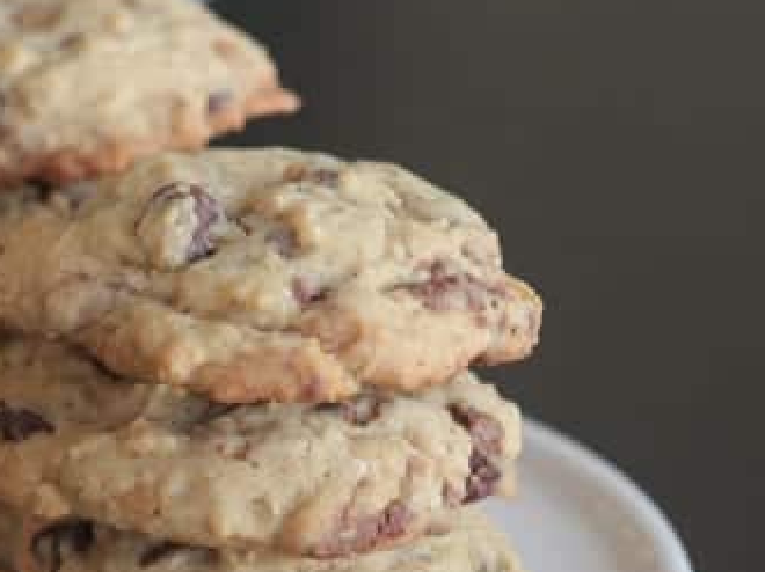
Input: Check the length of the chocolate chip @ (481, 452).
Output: 1.1 cm
